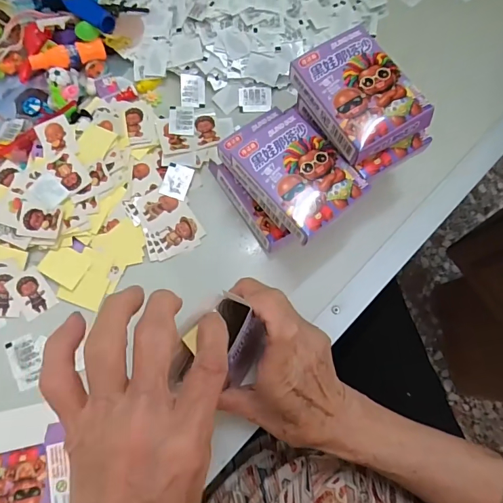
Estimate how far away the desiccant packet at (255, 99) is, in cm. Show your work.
Edges: (238, 99), (272, 99)
Actual size ≈ 3.3 cm
Size in pixels = 272 − 238 = 34 px
Focal length ≈ 400 px
Depth = focal length × actual size ÷ size in pixels = 400 × 3.3 ÷ 34 = 38.8 cm
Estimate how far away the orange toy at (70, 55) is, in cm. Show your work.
Edges: (29, 62), (105, 50)
Actual size ≈ 7.6 cm
Size in pixels = √((105 − 29)² + (62 − 50)²) = 77 px
Depth = focal length × actual size ÷ size in pixels = 400 × 7.6 ÷ 77 = 39.5 cm
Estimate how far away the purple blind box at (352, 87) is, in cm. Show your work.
Edges: (315, 47), (394, 144)
Actual size ≈ 9.6 cm
Size in pixels = √((394 − 315)² + (144 − 47)²) = 125 px
Depth = focal length × actual size ÷ size in pixels = 400 × 9.6 ÷ 125 = 30.7 cm
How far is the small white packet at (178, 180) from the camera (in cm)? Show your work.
Edges: (183, 165), (170, 197)
Actual size ≈ 3.2 cm
Size in pixels = √((183 − 170)² + (197 − 165)²) = 35 px
Depth = focal length × actual size ÷ size in pixels = 400 × 3.2 ÷ 35 = 36.6 cm
